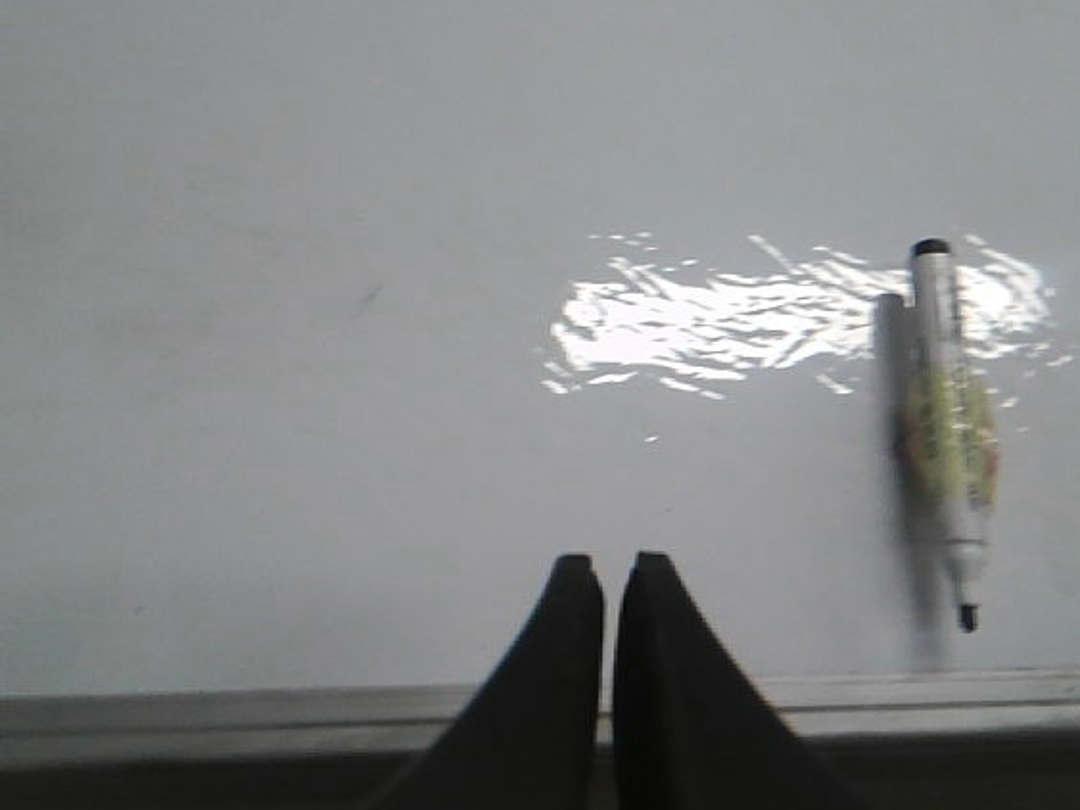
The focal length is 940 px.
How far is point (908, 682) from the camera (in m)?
0.286
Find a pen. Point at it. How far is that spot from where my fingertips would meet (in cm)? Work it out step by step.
Where the fingertips would meet: at (611, 622), depth: about 11.6 cm
Pen: at (952, 444), depth: about 29.1 cm
Ahead = object depth - fingertip depth = 29.1 - 11.6 = 17.5 cm
Right of the fingertips: about 10.4 cm
Down from the fingertips: about -0.5 cm
Straight-line distance = sqrt(ahead^2 + right^2 + down^2) = sqrt(17.5^2 + 10.4^2 + (-0.5)^2) = 20.4 cm
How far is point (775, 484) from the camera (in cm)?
30.7
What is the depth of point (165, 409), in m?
0.299
